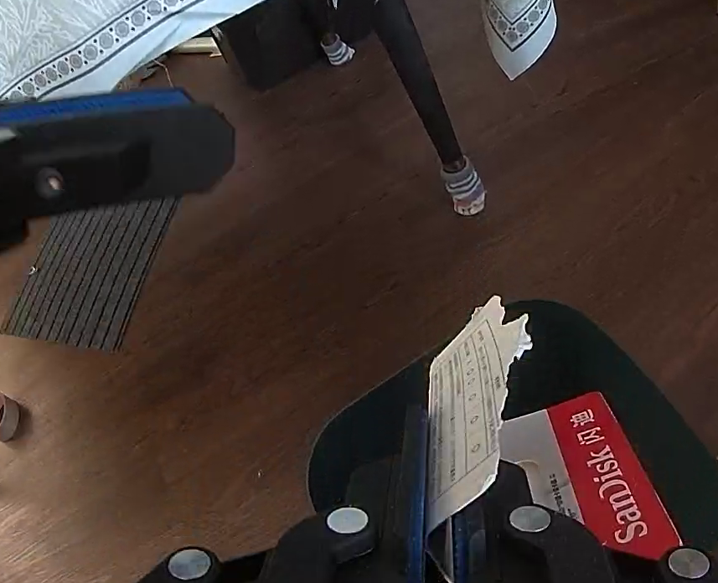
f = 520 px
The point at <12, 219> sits 7.4 cm from the camera.
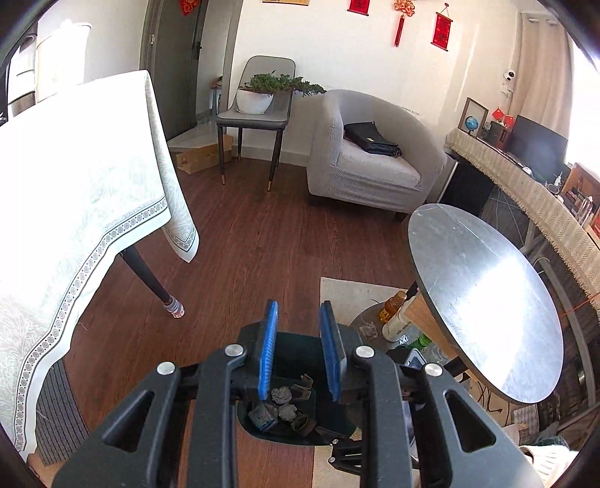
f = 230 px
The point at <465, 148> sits 122.4 cm from the camera.
